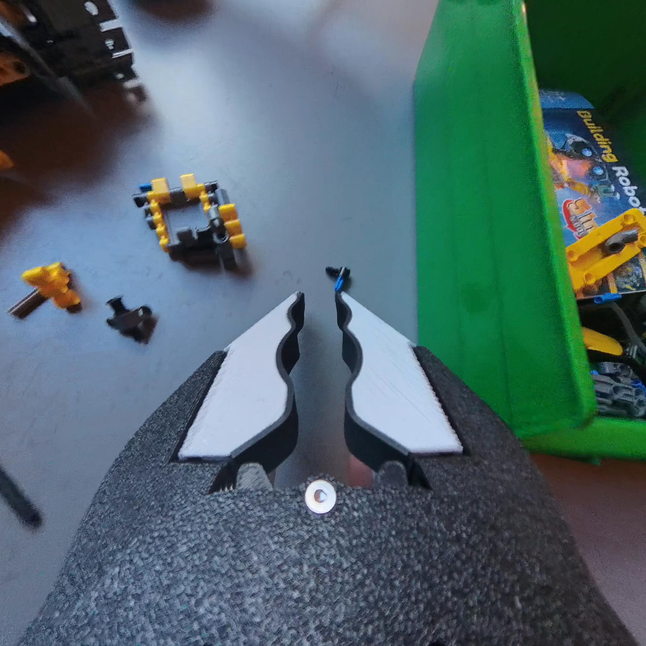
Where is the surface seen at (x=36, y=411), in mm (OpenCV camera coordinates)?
(-139, 43, 131)

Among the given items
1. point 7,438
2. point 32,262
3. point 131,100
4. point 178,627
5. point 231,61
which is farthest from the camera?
point 231,61

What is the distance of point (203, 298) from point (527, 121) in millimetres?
160

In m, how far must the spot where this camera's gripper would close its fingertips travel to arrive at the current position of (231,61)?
0.21

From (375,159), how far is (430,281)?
11.1cm

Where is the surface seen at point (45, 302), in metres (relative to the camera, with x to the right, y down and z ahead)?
(-0.148, -0.011, 0.145)

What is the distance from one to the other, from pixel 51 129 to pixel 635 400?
0.40m

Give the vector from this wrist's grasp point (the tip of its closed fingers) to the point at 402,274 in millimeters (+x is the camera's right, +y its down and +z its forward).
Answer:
(53, -18, 27)

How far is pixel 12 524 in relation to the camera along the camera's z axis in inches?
4.68

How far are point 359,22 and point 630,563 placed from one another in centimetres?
43.1

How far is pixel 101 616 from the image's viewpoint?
3.8 cm

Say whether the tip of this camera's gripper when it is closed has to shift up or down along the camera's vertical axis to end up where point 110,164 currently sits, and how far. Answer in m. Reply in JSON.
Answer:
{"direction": "up", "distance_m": 0.086}

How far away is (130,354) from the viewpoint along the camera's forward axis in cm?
14.4

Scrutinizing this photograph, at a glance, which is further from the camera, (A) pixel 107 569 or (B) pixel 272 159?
(B) pixel 272 159

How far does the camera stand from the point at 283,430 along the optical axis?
0.07 metres

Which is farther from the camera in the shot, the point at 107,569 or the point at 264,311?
the point at 264,311

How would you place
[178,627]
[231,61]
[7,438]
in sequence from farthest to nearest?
[231,61], [7,438], [178,627]

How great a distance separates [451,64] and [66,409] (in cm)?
27.5

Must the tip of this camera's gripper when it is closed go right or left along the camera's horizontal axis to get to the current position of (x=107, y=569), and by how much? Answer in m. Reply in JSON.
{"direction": "left", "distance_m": 0.036}

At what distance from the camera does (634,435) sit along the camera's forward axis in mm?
114

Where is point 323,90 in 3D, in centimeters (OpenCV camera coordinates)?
(0.0, -18.3, 21.3)

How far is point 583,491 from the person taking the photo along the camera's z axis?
0.16 metres

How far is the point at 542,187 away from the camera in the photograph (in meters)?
0.08

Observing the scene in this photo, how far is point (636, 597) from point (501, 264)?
0.676 feet

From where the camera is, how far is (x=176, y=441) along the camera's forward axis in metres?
0.07

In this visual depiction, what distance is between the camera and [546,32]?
197mm

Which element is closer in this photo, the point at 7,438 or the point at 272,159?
the point at 7,438
